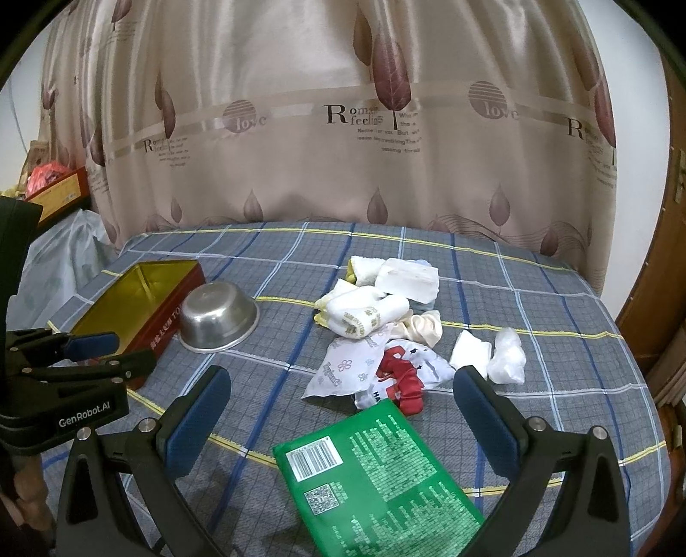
Prompt: Depth reading at point <292, 391> (cm)?
Response: 24.9 cm

Prompt: Depth reading at point <501, 259> (cm)?
Response: 46.4 cm

Prompt: Depth reading at point <288, 328> (cm)?
Response: 32.8 cm

Prompt: Depth reading at point <216, 158> (cm)?
Response: 51.8 cm

Prompt: Depth reading at point <401, 66> (cm)?
Response: 32.7 cm

Prompt: Depth reading at point <410, 370> (cm)?
Response: 20.4 cm

Prompt: What's the depth of point <440, 143> in this frame (cm)?
Response: 43.3 cm

Prompt: need distance point <440, 143> to point <216, 158>
(Unit: cm)
Response: 48.2 cm

